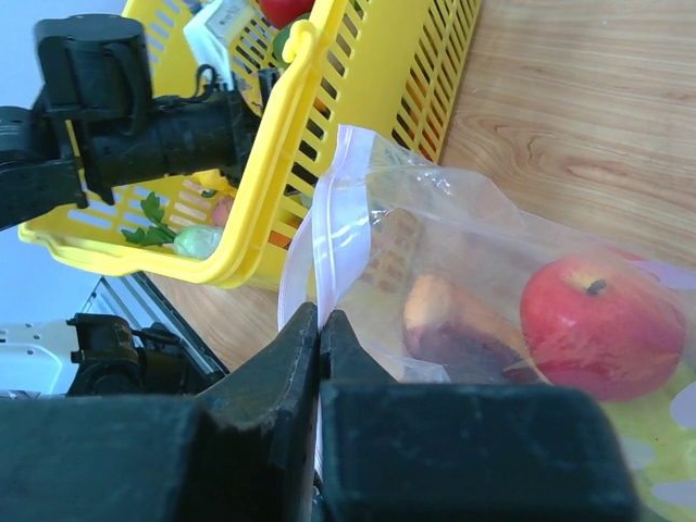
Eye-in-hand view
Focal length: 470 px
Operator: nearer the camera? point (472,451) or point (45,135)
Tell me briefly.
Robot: Point (472,451) is closer.
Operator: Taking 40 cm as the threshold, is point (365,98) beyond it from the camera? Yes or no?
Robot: no
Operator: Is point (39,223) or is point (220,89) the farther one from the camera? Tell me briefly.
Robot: That's point (39,223).
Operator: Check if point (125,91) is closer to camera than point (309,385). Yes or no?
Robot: no
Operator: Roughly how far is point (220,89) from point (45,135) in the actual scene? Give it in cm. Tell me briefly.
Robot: Roughly 12.9 cm.
